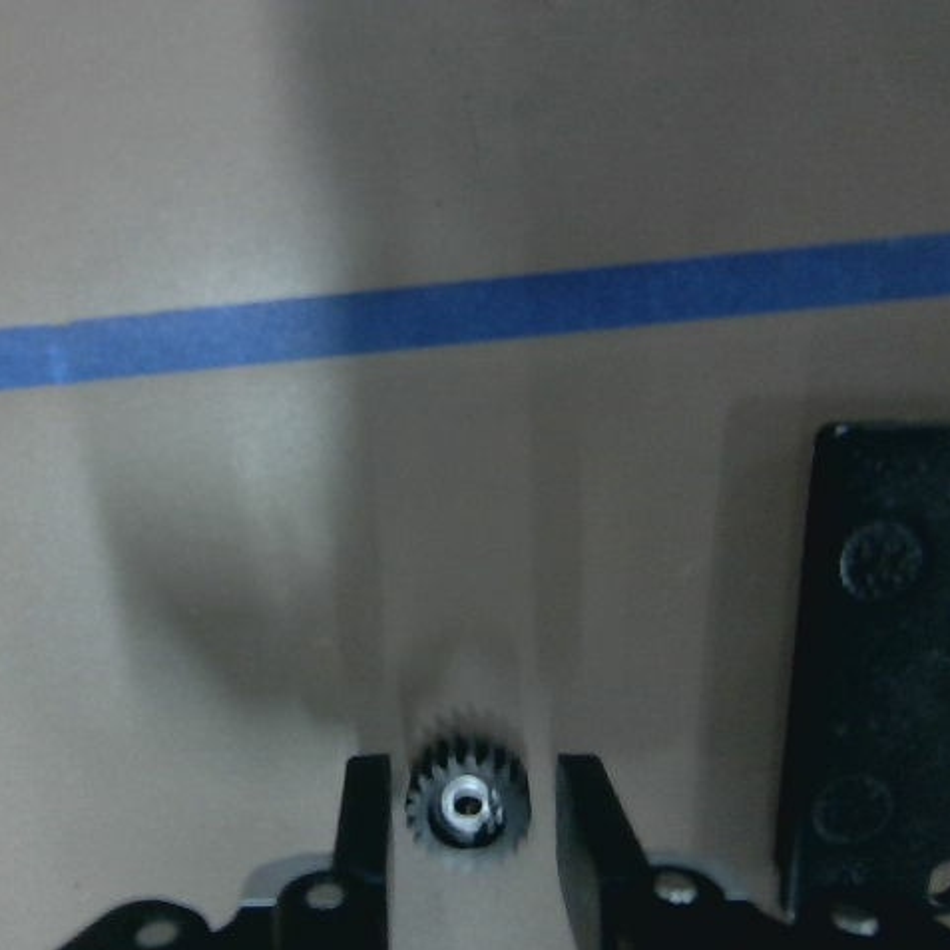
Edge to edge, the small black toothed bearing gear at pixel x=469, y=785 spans 2 cm.
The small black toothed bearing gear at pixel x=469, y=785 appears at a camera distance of 16 cm.
